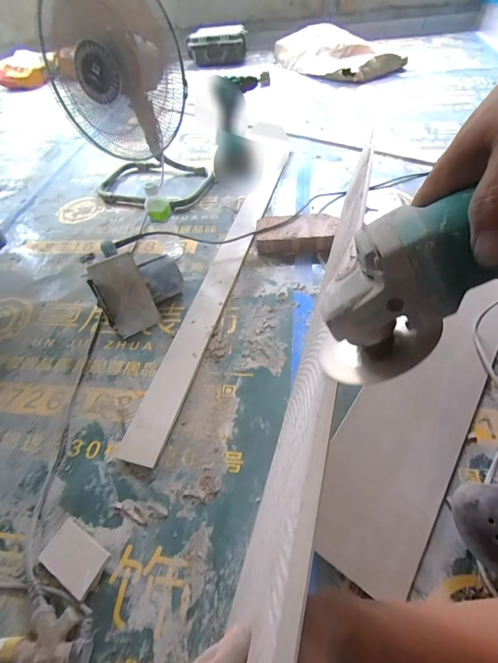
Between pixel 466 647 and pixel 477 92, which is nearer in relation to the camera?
pixel 466 647

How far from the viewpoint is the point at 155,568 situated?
477mm

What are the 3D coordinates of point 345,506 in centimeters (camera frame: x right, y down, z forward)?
(14.0, 25.3, 47.9)

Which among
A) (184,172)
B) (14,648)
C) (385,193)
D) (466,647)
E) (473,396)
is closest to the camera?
(466,647)

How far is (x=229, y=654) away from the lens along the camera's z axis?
18.4 cm

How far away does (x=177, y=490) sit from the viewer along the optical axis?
54.0 cm

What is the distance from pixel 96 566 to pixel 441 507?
51.3 cm

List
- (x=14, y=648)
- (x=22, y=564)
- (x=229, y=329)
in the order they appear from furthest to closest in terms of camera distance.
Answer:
(x=229, y=329) → (x=22, y=564) → (x=14, y=648)

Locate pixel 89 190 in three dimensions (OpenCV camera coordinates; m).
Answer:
(-0.581, -0.513, 1.208)

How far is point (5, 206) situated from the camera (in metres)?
1.15

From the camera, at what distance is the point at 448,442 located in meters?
0.55

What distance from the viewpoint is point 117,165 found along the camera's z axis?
1.26 metres

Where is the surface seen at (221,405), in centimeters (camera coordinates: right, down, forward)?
(-5.2, 14.1, 63.0)

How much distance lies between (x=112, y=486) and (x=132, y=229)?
763 mm

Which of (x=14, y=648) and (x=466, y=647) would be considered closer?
(x=466, y=647)

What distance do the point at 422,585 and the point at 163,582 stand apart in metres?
0.35

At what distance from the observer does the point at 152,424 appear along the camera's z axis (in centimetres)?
59.1

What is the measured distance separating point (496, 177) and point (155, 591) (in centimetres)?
58.8

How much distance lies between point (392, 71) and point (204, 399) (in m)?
1.88

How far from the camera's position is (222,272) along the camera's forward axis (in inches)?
32.04

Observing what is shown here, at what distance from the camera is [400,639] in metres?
0.20

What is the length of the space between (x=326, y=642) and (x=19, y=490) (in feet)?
1.94
